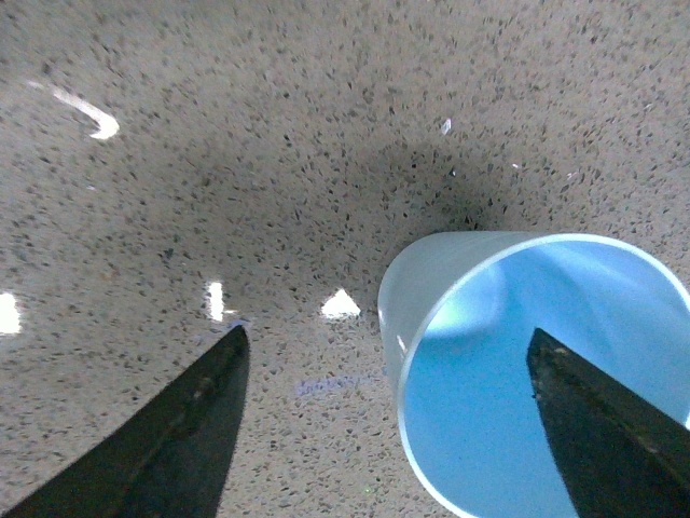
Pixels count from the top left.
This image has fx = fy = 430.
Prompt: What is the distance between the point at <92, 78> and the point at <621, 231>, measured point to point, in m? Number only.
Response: 0.223

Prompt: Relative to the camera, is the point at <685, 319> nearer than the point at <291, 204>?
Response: yes

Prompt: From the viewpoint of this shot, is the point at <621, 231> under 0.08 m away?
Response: no

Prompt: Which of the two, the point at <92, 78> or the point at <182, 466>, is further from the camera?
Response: point at <92, 78>

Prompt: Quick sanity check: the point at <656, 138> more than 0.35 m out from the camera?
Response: no

